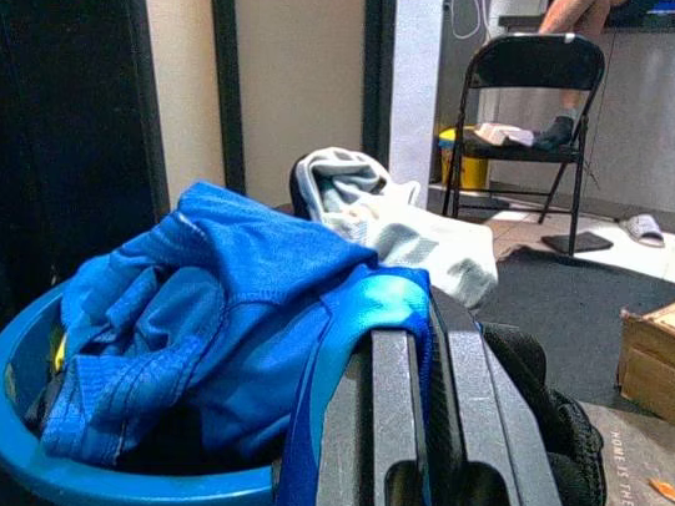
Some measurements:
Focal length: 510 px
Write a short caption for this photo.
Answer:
A robot gripper reaches over a basket of clothes in a room with a folding chair.
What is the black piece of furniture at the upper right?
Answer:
It is a black folding chair.
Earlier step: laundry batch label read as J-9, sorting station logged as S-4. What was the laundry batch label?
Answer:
The laundry batch label was J-9.
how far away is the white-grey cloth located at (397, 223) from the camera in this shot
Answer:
~346 millimetres.
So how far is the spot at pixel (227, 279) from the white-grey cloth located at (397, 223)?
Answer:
~135 millimetres.
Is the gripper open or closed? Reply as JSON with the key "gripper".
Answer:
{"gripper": "closed"}
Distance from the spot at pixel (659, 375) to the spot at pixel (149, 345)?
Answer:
~1047 millimetres.
